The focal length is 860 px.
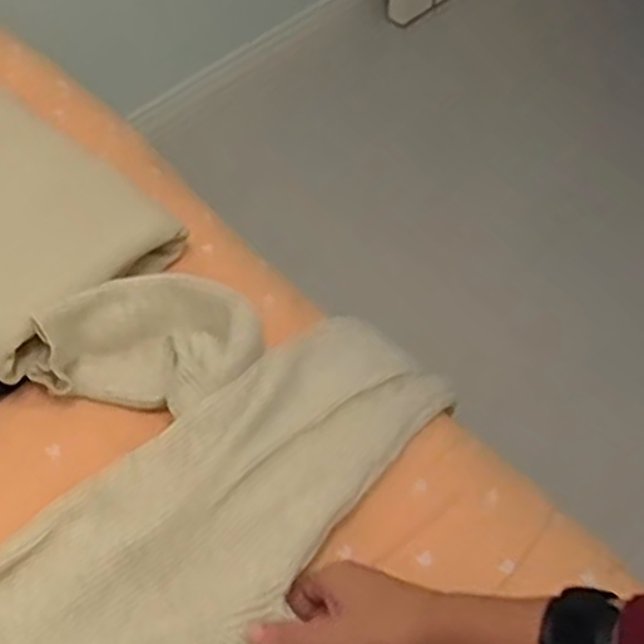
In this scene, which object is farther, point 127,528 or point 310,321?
point 310,321

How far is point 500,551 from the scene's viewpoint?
602mm

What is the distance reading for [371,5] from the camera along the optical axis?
1.71m

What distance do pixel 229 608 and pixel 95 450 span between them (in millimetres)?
161

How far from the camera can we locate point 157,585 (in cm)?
55.7

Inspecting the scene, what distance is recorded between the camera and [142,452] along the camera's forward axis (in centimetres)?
58.2

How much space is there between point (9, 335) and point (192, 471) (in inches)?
7.17

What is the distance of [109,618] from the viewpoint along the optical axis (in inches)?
21.58

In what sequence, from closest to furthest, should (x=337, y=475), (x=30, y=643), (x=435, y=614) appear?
(x=435, y=614), (x=30, y=643), (x=337, y=475)

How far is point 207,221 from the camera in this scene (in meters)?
0.78

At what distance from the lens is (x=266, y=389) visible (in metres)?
0.63

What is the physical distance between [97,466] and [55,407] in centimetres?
6.1

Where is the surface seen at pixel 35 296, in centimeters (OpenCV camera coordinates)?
(-22.2, -2.0, 65.1)

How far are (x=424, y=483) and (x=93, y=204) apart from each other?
0.34m

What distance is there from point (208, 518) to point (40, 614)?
0.398 ft

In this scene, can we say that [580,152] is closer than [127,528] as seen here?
No

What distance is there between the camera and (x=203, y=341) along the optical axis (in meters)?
0.62

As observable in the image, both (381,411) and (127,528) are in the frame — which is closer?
(127,528)

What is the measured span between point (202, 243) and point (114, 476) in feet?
0.83

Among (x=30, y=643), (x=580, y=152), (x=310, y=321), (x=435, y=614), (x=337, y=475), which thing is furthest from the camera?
(x=580, y=152)

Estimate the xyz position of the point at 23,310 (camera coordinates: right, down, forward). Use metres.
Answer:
(-0.228, -0.009, 0.642)

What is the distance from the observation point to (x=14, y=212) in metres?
0.69

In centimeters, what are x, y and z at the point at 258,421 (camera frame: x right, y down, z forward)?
(-4.5, 6.9, 60.5)
